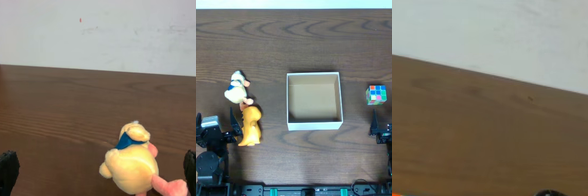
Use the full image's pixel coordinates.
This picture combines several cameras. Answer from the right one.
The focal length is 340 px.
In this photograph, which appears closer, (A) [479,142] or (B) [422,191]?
(B) [422,191]

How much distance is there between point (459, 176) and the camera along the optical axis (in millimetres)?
371

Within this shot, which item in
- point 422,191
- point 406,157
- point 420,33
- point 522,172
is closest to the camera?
point 422,191

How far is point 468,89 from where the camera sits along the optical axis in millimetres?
555

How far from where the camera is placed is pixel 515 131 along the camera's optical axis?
486 mm

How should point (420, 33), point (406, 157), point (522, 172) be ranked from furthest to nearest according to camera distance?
point (420, 33) > point (522, 172) > point (406, 157)

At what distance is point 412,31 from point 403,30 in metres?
0.016

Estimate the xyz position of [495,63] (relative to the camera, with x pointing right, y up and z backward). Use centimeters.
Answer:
(0.6, 6.0, -61.2)

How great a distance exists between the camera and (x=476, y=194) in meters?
0.355

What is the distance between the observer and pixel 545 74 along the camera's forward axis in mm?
633

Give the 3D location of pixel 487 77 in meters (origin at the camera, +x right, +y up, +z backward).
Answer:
(-0.006, 0.035, -0.616)

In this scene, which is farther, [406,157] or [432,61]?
[432,61]

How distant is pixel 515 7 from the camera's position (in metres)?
0.569

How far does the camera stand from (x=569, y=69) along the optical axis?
24.95 inches

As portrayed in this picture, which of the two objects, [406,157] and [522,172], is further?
[522,172]

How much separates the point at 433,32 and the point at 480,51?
0.283 ft

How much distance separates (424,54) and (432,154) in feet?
0.813

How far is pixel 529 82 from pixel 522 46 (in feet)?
0.243

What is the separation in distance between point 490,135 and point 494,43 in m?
0.195

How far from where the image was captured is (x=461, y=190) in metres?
0.354

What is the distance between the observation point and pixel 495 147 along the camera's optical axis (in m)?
0.438

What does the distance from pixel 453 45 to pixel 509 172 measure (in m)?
0.266

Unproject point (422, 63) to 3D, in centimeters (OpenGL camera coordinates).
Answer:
(-11.9, 6.1, -59.4)
